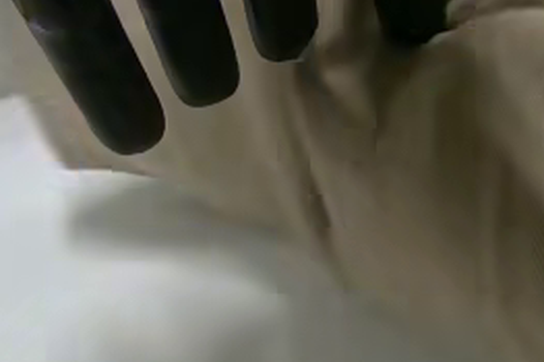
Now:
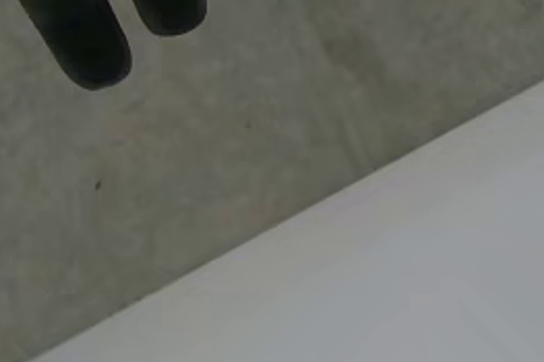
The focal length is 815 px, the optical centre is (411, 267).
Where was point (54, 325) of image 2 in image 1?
out of view
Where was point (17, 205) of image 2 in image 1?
out of view
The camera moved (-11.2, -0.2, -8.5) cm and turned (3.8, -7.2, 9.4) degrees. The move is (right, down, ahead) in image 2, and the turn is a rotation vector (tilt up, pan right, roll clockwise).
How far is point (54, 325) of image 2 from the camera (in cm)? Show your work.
Match in image 1: out of view, so can't triangulate
Depth ≈ 66.4 cm
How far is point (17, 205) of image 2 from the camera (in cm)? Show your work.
Match in image 1: out of view, so can't triangulate
Depth ≈ 63.5 cm
